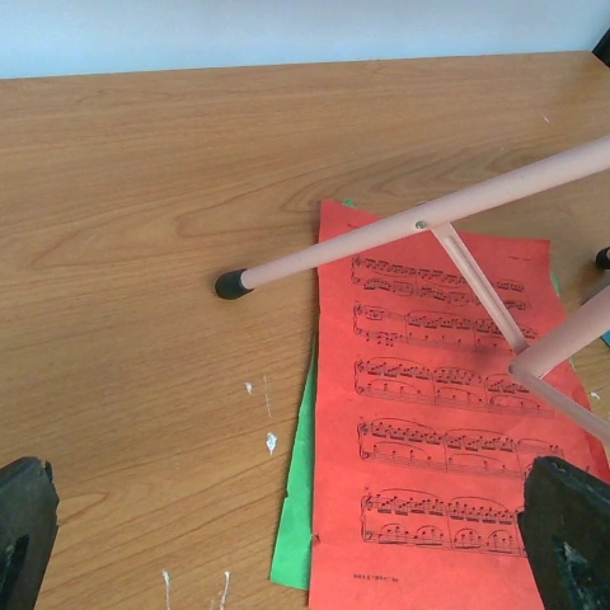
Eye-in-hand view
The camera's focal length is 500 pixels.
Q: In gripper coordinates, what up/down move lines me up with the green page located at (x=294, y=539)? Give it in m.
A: The gripper should go 0.164m down.
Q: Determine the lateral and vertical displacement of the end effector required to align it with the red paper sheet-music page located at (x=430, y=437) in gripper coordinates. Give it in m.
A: Go 0.096m right and 0.146m down.
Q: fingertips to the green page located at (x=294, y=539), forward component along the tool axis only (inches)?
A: I'd say 5.0in.
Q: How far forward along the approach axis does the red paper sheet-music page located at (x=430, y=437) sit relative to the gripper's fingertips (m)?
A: Approximately 0.193m.
